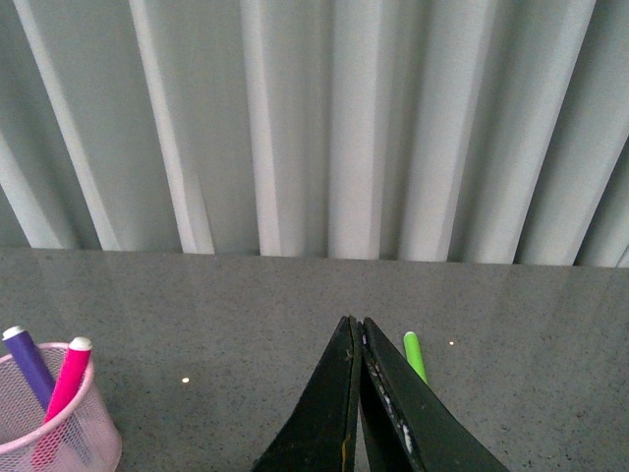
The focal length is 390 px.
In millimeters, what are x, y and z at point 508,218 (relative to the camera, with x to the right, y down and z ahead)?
(272, -31, 549)

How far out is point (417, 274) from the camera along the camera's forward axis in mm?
563

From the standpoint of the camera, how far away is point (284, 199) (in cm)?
55.5

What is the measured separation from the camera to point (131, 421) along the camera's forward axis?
14.16 inches

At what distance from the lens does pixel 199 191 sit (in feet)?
1.817

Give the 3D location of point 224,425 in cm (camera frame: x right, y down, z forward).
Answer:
(-8.3, 16.9, 35.7)

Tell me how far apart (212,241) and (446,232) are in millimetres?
355

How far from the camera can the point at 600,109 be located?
46.4cm

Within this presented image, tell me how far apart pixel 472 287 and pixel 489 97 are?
0.831ft

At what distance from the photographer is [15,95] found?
0.518 metres

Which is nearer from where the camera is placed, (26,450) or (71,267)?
(26,450)

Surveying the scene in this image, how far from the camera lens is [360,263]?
1.935 feet

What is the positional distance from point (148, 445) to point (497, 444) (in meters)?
0.305

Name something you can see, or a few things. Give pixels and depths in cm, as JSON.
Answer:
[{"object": "purple pen", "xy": [28, 365], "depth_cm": 28.5}, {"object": "cup", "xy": [62, 428], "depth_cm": 25.7}]

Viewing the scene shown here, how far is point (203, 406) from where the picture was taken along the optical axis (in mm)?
373

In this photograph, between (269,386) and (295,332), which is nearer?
(269,386)

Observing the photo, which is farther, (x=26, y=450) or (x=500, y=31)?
(x=500, y=31)

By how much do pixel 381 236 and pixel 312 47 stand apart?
11.32 inches
